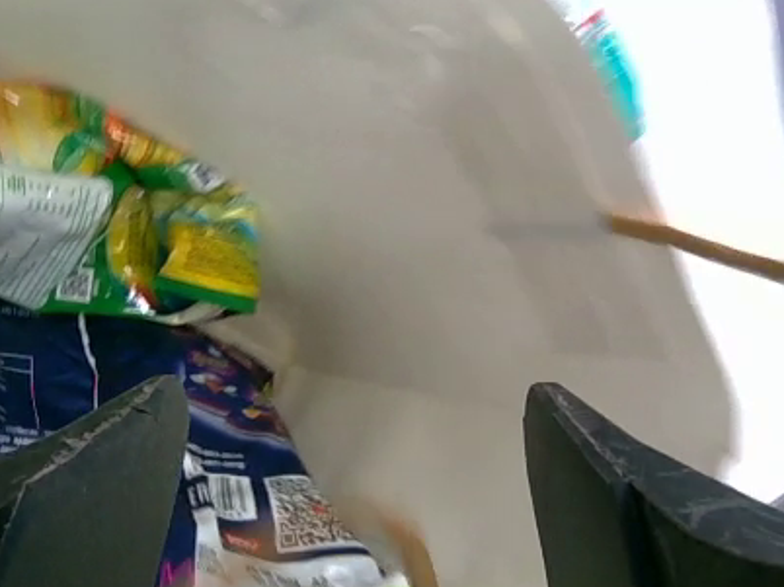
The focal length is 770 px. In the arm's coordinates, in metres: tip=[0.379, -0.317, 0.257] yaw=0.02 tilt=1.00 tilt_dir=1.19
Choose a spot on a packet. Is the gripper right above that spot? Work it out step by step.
Packet: pixel (24, 186)
Spot straight below the gripper: (154, 360)
Gap right in the image ≈ -0.047 m
Gap up in the image ≈ 0.056 m
Image right, in the arm's axes = (cos(yaw), sin(yaw)) = (cos(0.02), sin(0.02)) = (1.000, 0.020)
Image up, in the arm's axes = (-sin(yaw), cos(yaw)) = (-0.020, 1.000)
Move = gap right * image right + gap up * image up = -0.047 * (1.000, 0.020) + 0.056 * (-0.020, 1.000) = (-0.048, 0.055) m
New position = tip + move = (0.379, -0.317) + (-0.048, 0.055) = (0.331, -0.262) m
Distance to move = sqrt((-0.048)^2 + 0.055^2) = 0.073 m
Lined up (within 0.02 m)? 0.073 >= 0.02, so no
